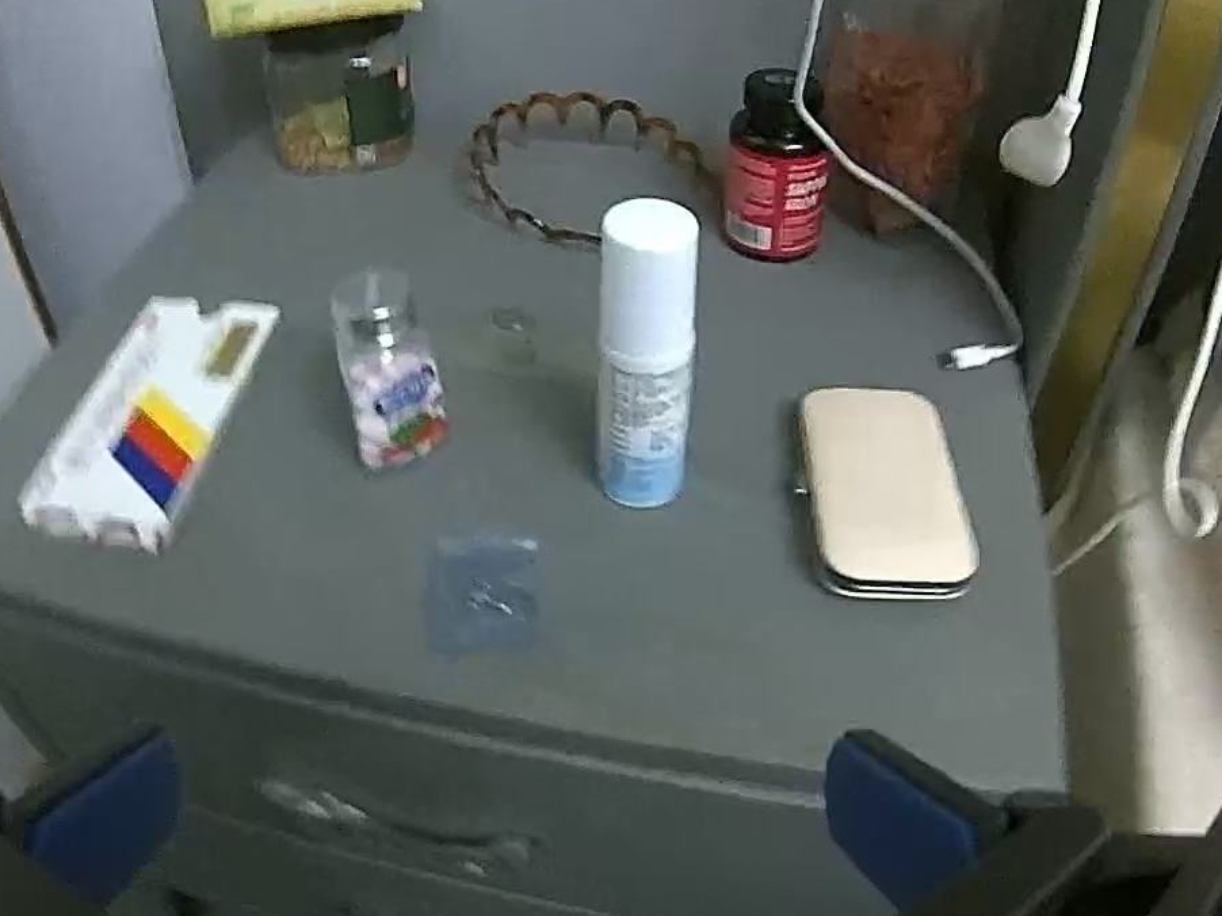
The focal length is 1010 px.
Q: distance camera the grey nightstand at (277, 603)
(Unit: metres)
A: The camera is separated from the grey nightstand at (277, 603) by 0.371 metres.
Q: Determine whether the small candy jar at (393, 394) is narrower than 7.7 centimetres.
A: yes
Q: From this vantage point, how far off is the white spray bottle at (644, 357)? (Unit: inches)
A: Relative to the camera, the white spray bottle at (644, 357) sits at a depth of 13.4 inches.
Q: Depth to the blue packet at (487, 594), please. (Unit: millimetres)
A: The distance from the camera to the blue packet at (487, 594) is 370 millimetres.
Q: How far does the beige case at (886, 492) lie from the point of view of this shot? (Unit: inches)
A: The beige case at (886, 492) sits 14.4 inches from the camera.
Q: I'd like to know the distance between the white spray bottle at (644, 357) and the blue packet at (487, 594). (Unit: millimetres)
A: distance from the white spray bottle at (644, 357) to the blue packet at (487, 594) is roughly 103 millimetres
